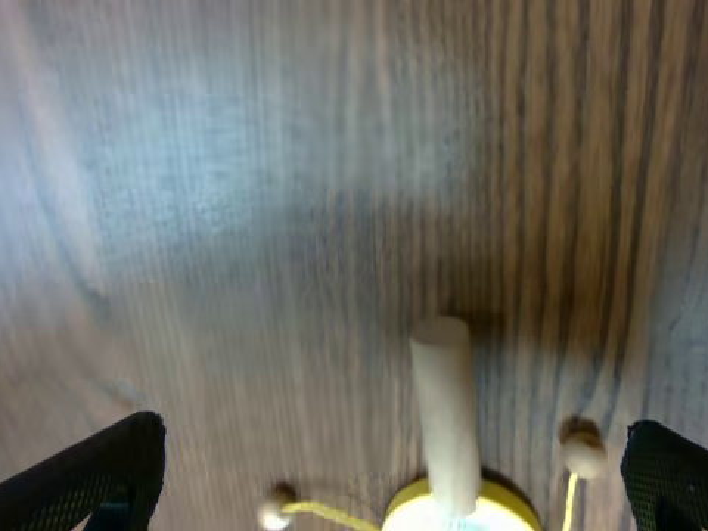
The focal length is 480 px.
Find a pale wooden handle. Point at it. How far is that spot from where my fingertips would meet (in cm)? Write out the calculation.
Where the fingertips would meet: at (392, 436), depth ≈ 9.5 cm
Pale wooden handle: at (443, 363), depth ≈ 11.9 cm
Ahead = object depth − fingertip depth = 11.9 − 9.5 = 2.4 cm
Right of the fingertips ≈ 1.2 cm
Down from the fingertips ≈ -1.0 cm
Total distance = √(ahead² + right² + down²) = √(2.4² + 1.2² + (-1.0)²) = 2.9 cm
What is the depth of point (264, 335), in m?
0.148
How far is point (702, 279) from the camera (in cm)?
11.7
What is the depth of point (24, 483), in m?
0.064
